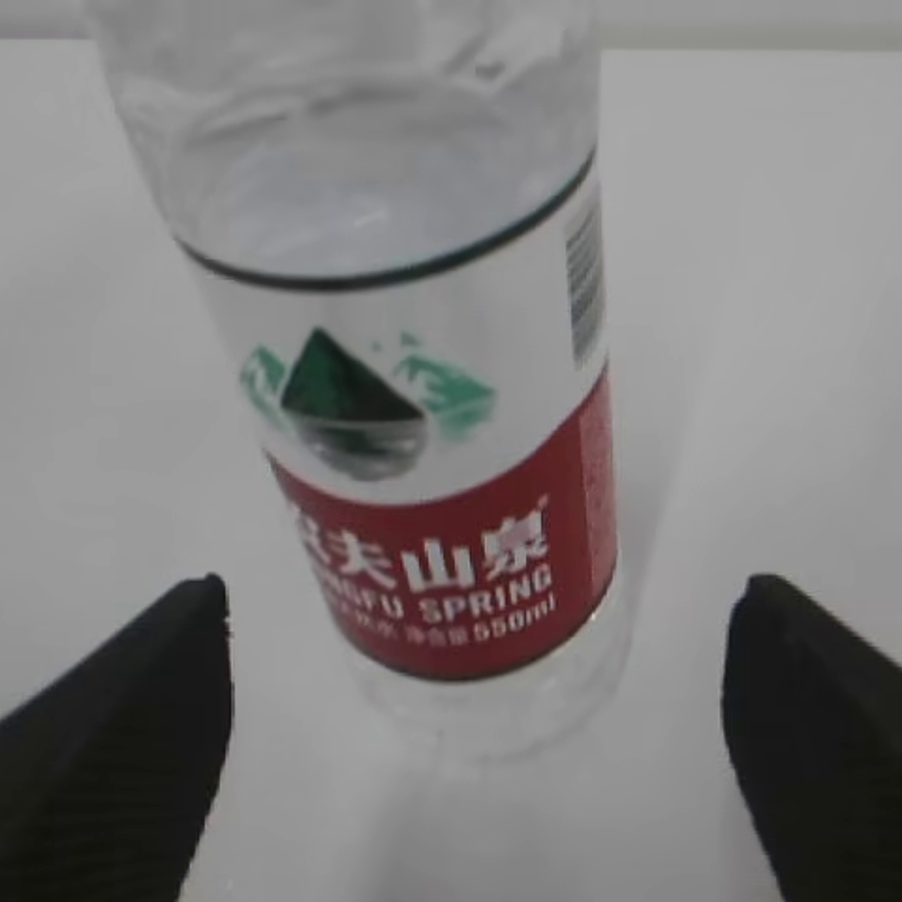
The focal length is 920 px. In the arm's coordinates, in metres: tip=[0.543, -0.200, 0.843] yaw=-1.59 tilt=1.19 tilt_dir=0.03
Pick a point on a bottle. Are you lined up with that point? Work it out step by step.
Bottle: at (369, 170)
Where the gripper would land if it went straight down: (516, 849)
Gap right in the picture ≈ -0.008 m
Gap up in the picture ≈ 0.033 m
Picture right, in the arm's axes = (cos(yaw), sin(yaw)) = (cos(-1.59), sin(-1.59)) = (-0.019, -1.000)
Picture up, in the arm's axes = (-sin(yaw), cos(yaw)) = (1.000, -0.019)
Move = gap right × picture right + gap up × picture up = -0.008 × (-0.019, -1.000) + 0.033 × (1.000, -0.019) = (0.033, 0.007) m
New position = tip + move = (0.543, -0.200) + (0.033, 0.007) = (0.576, -0.193) m
Distance to move = √(0.033² + 0.007²) = 0.034 m
Lined up (within 0.02 m)? 0.034 ≥ 0.02, so no
